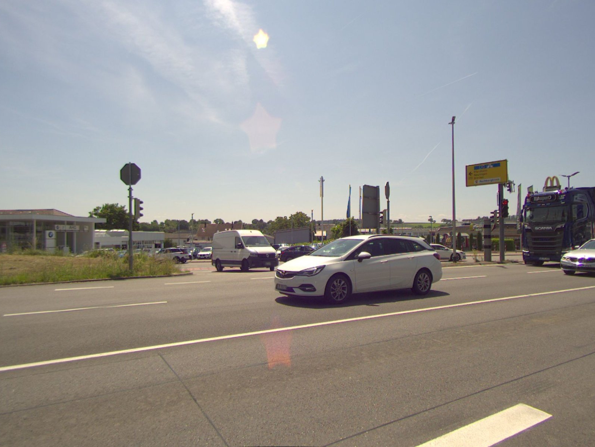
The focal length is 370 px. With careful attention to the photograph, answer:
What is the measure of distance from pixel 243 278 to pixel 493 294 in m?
7.32

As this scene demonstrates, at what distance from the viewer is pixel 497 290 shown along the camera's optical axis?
963 cm

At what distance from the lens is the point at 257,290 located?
9303mm

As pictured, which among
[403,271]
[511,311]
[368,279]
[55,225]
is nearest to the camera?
[511,311]

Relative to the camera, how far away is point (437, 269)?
9.63 meters

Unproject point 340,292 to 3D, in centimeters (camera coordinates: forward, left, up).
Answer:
(807, -93, -145)

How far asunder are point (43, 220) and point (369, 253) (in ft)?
222

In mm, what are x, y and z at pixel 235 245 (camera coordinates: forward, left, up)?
(22137, 3760, -1289)

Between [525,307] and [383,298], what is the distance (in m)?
2.63

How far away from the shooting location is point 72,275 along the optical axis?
12.4 metres

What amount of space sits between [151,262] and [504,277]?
13.8m

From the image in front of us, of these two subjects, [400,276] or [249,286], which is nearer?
[400,276]

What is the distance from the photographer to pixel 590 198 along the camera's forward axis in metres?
20.1

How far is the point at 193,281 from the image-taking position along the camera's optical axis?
11441 millimetres

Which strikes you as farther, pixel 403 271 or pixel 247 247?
pixel 247 247

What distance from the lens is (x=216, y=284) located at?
10.8 metres

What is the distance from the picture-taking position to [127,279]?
1205 centimetres

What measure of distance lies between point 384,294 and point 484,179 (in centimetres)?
1912

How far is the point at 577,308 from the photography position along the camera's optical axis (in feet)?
23.6

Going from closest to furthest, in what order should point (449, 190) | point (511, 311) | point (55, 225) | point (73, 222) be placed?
1. point (511, 311)
2. point (449, 190)
3. point (55, 225)
4. point (73, 222)

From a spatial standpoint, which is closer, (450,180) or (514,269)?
(514,269)

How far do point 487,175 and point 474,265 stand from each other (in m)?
8.85

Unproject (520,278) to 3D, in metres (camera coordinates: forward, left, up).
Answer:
(12.22, -7.26, -1.73)
